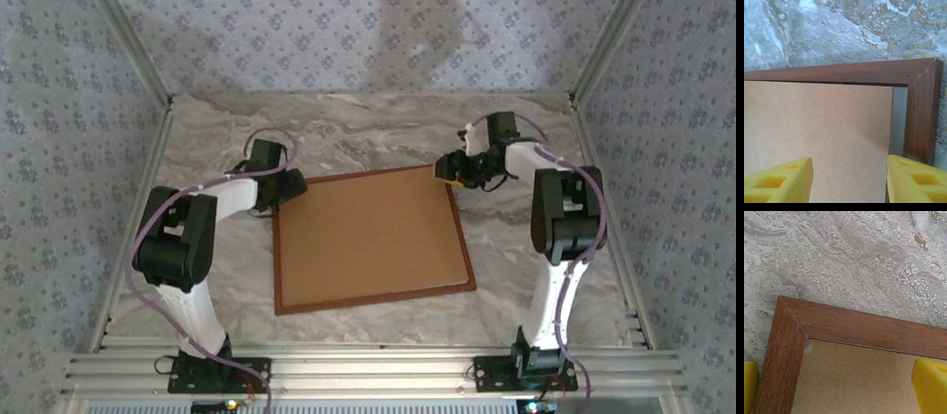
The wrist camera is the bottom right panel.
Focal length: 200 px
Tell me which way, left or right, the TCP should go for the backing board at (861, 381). right
